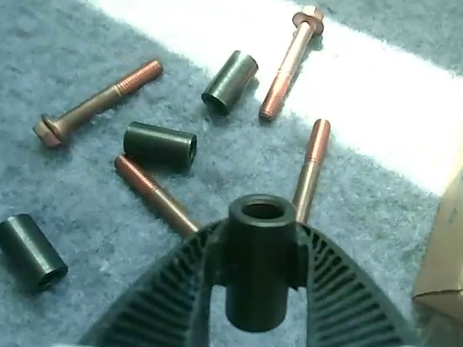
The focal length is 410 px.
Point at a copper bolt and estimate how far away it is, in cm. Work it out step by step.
Position in the image: (49, 130)
Opposite edges: (38, 136), (158, 76)
Size in pixels = sqrt((158 - 38)^2 + (136 - 76)^2) = 134 px
True size ≈ 6.9 cm
Depth = focal length * true size / size in pixels = 410 * 6.9 / 134 = 21.1 cm
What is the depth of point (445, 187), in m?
0.22
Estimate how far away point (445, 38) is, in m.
0.26
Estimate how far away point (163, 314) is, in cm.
8.6
